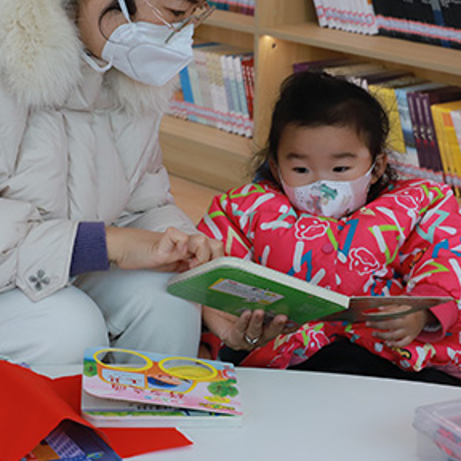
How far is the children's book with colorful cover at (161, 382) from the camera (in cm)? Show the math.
Edge pixels: (81, 387), (238, 387)
Physical size ≈ 17.6 cm
Apparent size = 238 − 81 = 157 px
Focal length ≈ 1220 px
Depth = focal length × physical size ÷ apparent size = 1220 × 17.6 ÷ 157 = 136.8 cm
